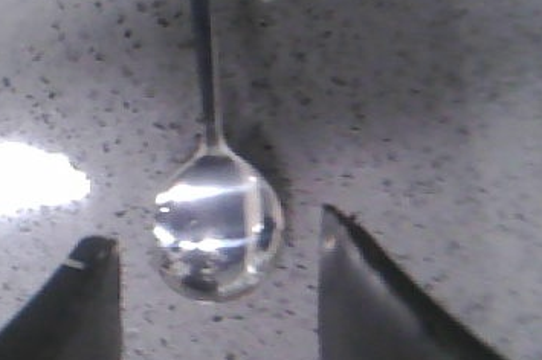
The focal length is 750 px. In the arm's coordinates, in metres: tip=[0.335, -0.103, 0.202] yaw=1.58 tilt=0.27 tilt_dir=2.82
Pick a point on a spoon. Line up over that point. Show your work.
Spoon: pixel (220, 214)
Spot straight below the gripper: (196, 163)
Offset right in the picture ~ 0.007 m
Offset up in the picture ~ -0.015 m
Picture right, in the arm's axes = (cos(yaw), sin(yaw)) = (cos(1.58), sin(1.58)) = (-0.009, 1.000)
Picture up, in the arm's axes = (-sin(yaw), cos(yaw)) = (-1.000, -0.009)
Move = offset right * picture right + offset up * picture up = 0.007 * (-0.009, 1.000) + (-0.015) * (-1.000, -0.009) = (0.015, 0.007) m
New position = tip + move = (0.335, -0.103) + (0.015, 0.007) = (0.350, -0.096) m
Length of the move = sqrt(0.015**2 + 0.007**2) = 0.017 m
Lined up to begin with (within 0.02 m)? 0.017 < 0.02, so yes
